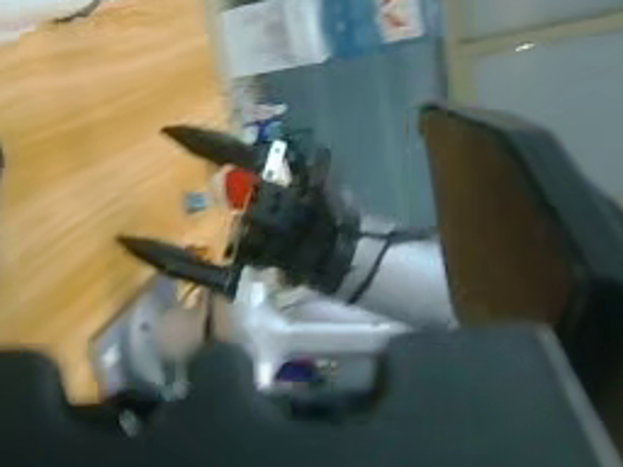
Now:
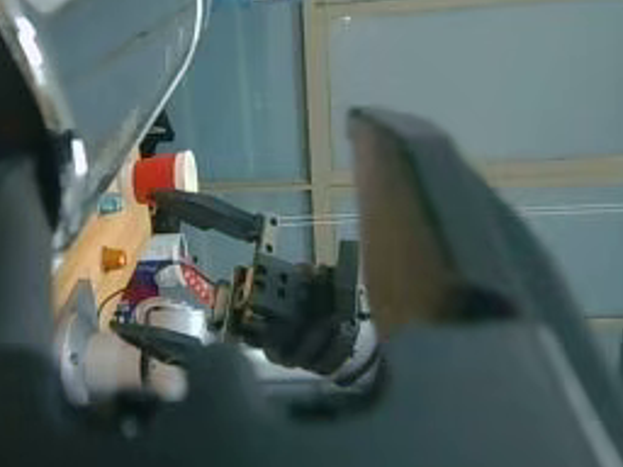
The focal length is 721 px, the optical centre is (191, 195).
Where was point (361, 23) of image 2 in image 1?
[509, 55]
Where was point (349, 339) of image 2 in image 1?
[346, 257]
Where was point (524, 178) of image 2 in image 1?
out of view
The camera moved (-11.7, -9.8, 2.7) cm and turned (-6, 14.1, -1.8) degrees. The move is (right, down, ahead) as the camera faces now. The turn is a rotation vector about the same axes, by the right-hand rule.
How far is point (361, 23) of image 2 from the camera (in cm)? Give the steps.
In image 1: (509, 55)
Lens distortion: small
Corrected for the turn = (509, 55) rotated by (6, -14.1, 1.8) degrees = (324, -5)
Parallax in x = 324 - 361 = -37 px
Pixels from centre = 324 - 191 = 133 px
Depth = (focal length · move right - pixels from centre · move ahead) / parallax = (721 · (-11.7) - 133 · 2.7) / (-37) = (-8435.7 - 359.1) / (-37) = -8794.8 / (-37) = 237.7 cm
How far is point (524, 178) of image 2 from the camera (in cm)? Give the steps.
In image 1: out of view, so can't triangulate
Depth by eye ≈ 241.8 cm
